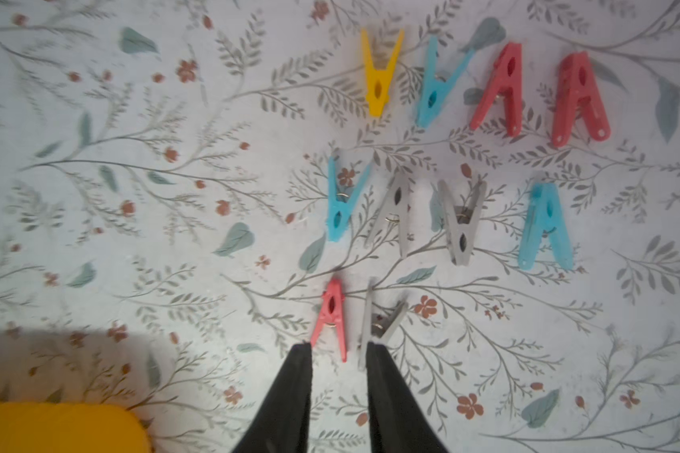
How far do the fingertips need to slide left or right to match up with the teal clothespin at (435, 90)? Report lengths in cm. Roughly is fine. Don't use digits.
Right by six centimetres
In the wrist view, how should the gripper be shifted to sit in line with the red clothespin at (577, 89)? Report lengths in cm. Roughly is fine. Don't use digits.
Right by fifteen centimetres, up by seven centimetres
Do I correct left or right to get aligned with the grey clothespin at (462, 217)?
Right
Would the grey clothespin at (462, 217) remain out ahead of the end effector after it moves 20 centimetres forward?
No
